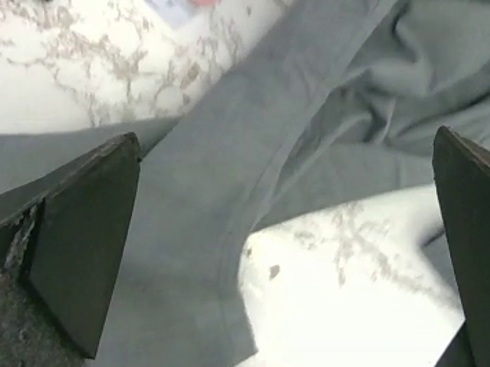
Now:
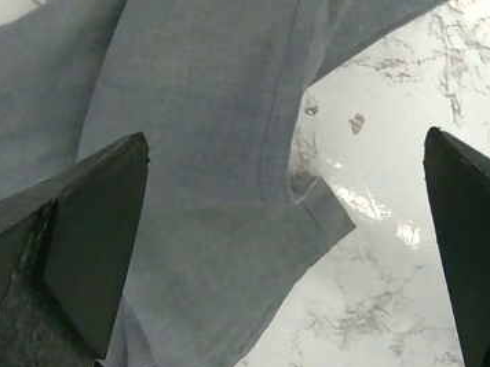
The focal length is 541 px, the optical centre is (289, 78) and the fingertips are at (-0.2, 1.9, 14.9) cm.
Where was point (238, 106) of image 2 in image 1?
[213, 218]
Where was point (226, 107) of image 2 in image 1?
[205, 216]
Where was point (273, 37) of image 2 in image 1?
[246, 183]
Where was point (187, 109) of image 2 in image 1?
[181, 210]
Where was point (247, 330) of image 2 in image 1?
out of view
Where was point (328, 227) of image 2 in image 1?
[237, 346]
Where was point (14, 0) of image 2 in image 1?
[79, 120]
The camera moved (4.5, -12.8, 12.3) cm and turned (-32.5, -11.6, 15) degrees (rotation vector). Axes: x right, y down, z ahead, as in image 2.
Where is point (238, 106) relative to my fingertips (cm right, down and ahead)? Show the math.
In image 1: (213, 218)
Lens distortion: small
Corrected for the turn = (213, 218) rotated by (32.5, 11.6, -15) degrees = (322, -95)
Disparity in y = -95 - 106 = -201 px
Pixels from centre = -95 - 78 = -173 px
Depth = (focal length * move down - pixels from centre * move ahead) / disparity = (541 * (-12.8) - (-173) * 12.3) / (-201) = (-6924.8 - (-2127.9)) / (-201) = -4796.9 / (-201) = 23.9 cm
Right of the camera = (x - centre x) * depth / focal length = (238 - 289) * 23.9 / 541 = -2.3 cm
Down from the camera = (y - centre y) * depth / focal length = (106 - 78) * 23.9 / 541 = 1.2 cm
From the fingertips = (right, down, depth) - fingertips = (-2.3, 1.2, 23.9) - (-0.2, 1.9, 14.9) = (-2.1, -0.7, 9.0) cm
If I closed now, would that point be between the fingertips? no
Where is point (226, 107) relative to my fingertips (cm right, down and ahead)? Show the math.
In image 1: (205, 216)
Lens distortion: small
Corrected for the turn = (205, 216) rotated by (32.5, 11.6, -15) degrees = (314, -94)
Disparity in y = -94 - 107 = -201 px
Pixels from centre = -94 - 78 = -172 px
Depth = (focal length * move down - pixels from centre * move ahead) / disparity = (541 * (-12.8) - (-172) * 12.3) / (-201) = (-6924.8 - (-2115.6)) / (-201) = -4809.2 / (-201) = 23.9 cm
Right of the camera = (x - centre x) * depth / focal length = (226 - 289) * 23.9 / 541 = -2.8 cm
Down from the camera = (y - centre y) * depth / focal length = (107 - 78) * 23.9 / 541 = 1.3 cm
From the fingertips = (right, down, depth) - fingertips = (-2.8, 1.3, 23.9) - (-0.2, 1.9, 14.9) = (-2.6, -0.6, 9.0) cm
If I closed now, would that point be between the fingertips? no
